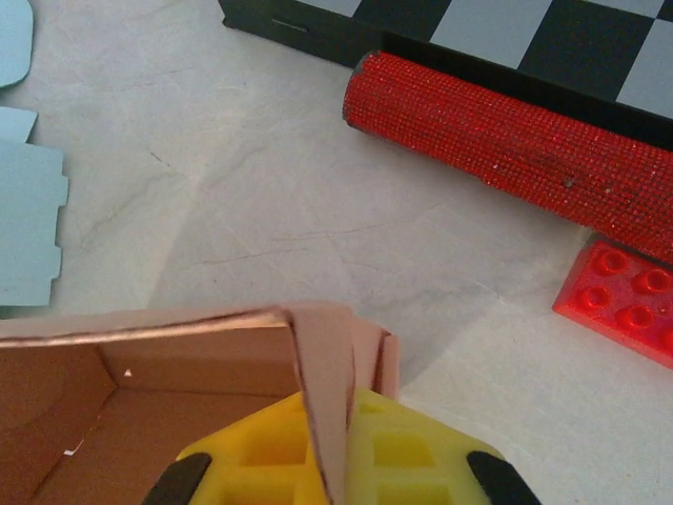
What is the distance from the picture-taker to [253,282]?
216 mm

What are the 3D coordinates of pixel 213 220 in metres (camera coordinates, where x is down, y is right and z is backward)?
(-0.019, -0.065, -0.229)

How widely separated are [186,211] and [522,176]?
0.569ft

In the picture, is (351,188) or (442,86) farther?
(351,188)

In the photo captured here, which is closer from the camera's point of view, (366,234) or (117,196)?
(366,234)

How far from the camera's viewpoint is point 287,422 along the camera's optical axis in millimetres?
74

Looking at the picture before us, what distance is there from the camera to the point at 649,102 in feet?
0.519

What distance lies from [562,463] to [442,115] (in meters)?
0.156

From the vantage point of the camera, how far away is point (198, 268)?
0.735ft

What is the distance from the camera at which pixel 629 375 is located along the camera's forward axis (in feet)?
0.571

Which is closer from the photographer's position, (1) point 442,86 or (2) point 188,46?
(1) point 442,86

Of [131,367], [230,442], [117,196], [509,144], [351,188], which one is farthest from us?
[117,196]

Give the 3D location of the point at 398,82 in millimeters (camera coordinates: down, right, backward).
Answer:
(-77, 30, -185)

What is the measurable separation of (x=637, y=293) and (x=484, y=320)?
6.0 cm

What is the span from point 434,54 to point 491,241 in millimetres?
90

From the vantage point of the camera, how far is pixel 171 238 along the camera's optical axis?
23.2 cm

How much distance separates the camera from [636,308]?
159 millimetres

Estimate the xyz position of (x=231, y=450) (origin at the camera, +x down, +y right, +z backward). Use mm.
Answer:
(31, -16, -65)

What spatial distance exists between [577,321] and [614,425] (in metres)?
0.044

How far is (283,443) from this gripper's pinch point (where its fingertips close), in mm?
24

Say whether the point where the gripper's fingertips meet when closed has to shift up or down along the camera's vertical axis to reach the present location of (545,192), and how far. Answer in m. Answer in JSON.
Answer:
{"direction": "up", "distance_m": 0.061}

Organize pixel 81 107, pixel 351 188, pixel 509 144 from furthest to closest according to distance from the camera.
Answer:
pixel 81 107 → pixel 351 188 → pixel 509 144

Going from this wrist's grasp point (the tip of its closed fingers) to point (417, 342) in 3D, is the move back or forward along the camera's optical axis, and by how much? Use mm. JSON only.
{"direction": "forward", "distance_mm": 101}

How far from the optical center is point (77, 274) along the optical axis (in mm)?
239

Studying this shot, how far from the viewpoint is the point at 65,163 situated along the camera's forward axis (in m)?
0.259

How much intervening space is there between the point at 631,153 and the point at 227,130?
0.648 feet

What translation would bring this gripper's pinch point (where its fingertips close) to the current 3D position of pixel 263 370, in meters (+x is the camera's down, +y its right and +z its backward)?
(0.015, -0.031, -0.083)
